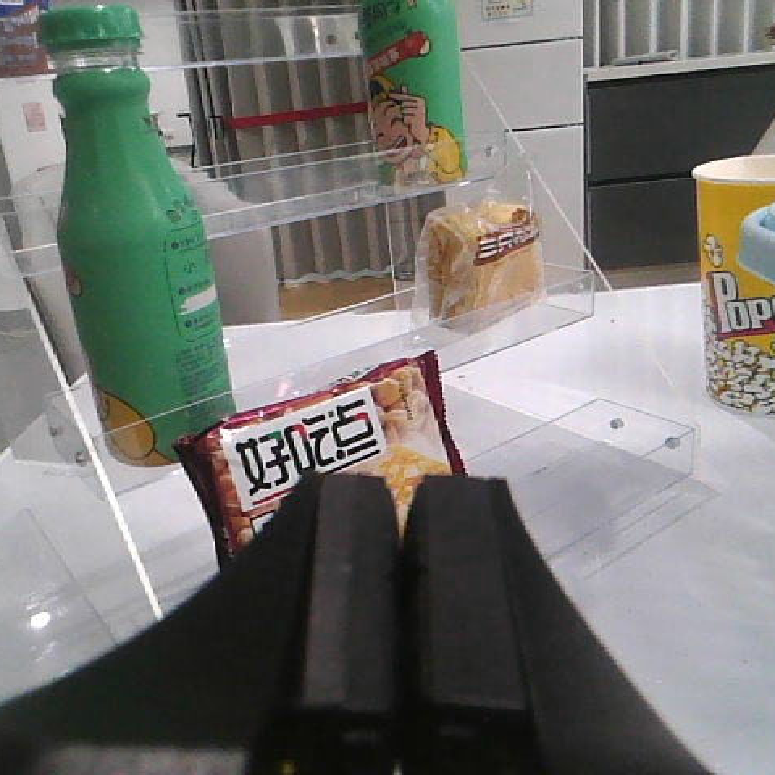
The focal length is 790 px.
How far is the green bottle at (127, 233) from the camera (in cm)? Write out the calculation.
Physical size ≈ 6.4 cm
Endpoints: (58, 248), (202, 217)
Size in the image = √((202 − 58)² + (248 − 217)²) = 147 px
Distance = focal length × physical size / size in the image = 790 × 6.4 / 147 = 34.4 cm
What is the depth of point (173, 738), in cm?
6.0
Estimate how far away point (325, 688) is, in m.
0.073
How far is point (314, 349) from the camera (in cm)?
83.7
